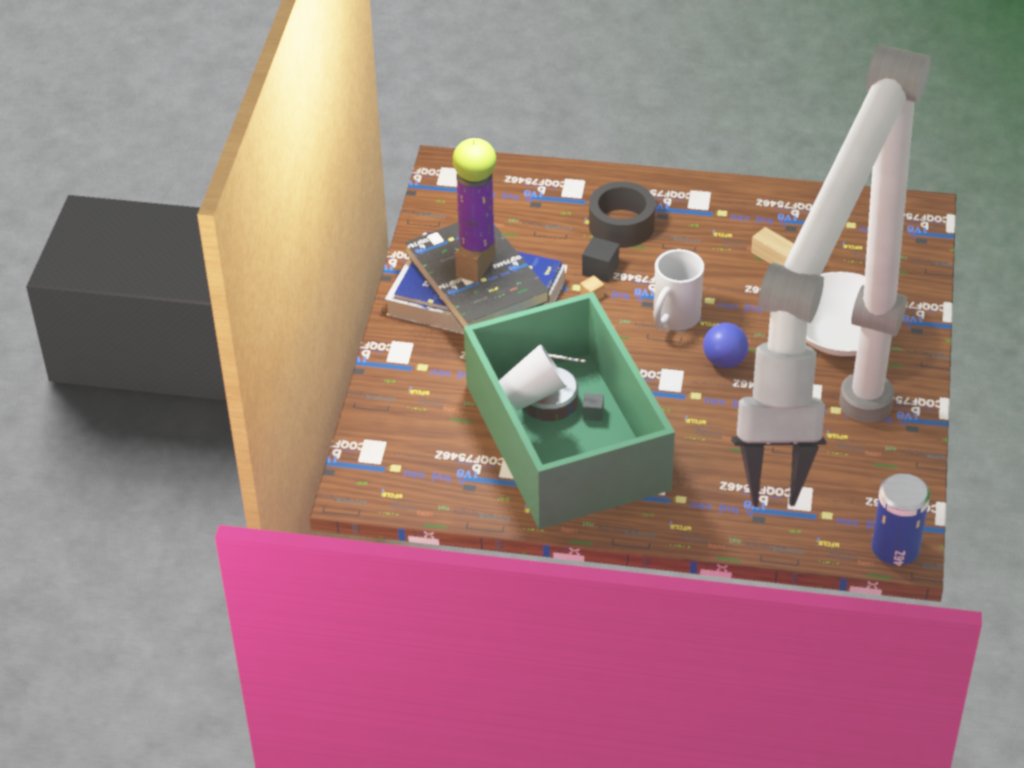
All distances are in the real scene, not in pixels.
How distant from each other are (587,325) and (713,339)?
0.186m

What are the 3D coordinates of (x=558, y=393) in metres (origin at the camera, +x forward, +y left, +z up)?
(3.187, -0.067, -0.014)

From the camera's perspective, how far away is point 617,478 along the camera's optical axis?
3.042 m

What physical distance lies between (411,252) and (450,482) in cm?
42.6

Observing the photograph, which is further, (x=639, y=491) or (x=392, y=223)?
(x=392, y=223)

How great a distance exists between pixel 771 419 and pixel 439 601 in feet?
1.491

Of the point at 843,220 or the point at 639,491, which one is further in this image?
the point at 639,491

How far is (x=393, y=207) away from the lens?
4.692 m

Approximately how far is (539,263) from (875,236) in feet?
2.079

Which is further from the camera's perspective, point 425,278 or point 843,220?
point 425,278

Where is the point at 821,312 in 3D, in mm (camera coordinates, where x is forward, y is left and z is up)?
(3339, -469, 108)

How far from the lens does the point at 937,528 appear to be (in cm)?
304.7

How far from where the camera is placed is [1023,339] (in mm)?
4382

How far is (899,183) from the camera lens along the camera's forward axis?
111.02 inches

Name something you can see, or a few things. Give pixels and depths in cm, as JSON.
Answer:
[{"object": "book", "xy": [485, 296], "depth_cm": 328.9}]

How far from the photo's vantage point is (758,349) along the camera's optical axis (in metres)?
2.647

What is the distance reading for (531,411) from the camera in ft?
10.463

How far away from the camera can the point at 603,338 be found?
319.4cm
